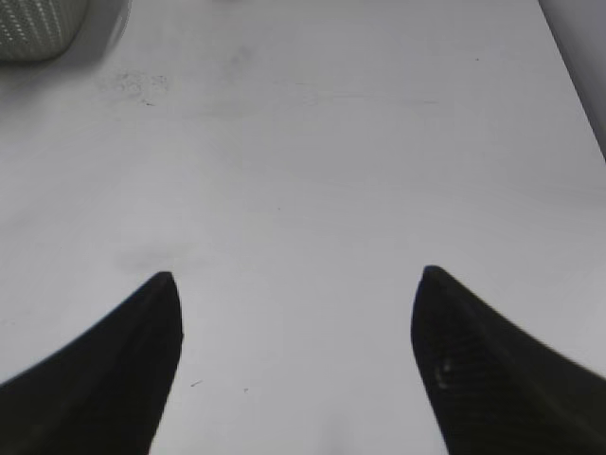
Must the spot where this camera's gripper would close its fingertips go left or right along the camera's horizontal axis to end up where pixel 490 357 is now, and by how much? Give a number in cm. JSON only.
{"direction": "right", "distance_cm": 3.3}

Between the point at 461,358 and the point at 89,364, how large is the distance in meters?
0.068

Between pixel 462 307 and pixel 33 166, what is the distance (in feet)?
1.256

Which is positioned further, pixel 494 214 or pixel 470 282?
pixel 494 214

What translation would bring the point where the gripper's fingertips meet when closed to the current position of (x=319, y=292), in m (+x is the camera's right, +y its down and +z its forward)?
(0.012, 0.034, 0.214)

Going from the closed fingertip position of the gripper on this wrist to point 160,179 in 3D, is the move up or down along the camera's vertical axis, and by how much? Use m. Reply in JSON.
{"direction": "up", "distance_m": 0.050}

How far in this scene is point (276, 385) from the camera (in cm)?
29.9

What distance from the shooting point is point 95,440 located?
7.2 centimetres

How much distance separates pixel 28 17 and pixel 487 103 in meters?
0.411

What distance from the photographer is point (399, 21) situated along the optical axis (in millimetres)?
510

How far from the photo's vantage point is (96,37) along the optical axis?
1.531 feet

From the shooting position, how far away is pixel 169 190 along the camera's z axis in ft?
1.228

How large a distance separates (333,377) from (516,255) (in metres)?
0.172

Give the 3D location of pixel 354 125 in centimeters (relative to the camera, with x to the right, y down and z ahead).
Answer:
(4.5, -7.7, 42.5)

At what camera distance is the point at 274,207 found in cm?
37.2

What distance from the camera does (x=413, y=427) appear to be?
29.1 centimetres

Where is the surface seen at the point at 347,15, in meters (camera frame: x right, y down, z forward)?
(0.047, -0.213, 0.511)

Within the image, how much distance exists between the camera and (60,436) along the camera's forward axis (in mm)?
61

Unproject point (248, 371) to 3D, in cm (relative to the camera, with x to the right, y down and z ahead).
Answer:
(-3.7, 10.4, 30.3)

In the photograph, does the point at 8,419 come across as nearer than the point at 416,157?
Yes

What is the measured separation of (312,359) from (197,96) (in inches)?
10.28

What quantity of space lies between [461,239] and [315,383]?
16.0 centimetres

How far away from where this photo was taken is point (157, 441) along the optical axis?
27.9 cm

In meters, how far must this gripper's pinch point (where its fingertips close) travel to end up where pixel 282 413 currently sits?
0.198

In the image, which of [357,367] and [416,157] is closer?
[357,367]

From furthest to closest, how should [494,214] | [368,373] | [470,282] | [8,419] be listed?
1. [494,214]
2. [470,282]
3. [368,373]
4. [8,419]

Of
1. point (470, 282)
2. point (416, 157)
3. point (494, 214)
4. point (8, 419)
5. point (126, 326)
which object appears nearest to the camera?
point (8, 419)
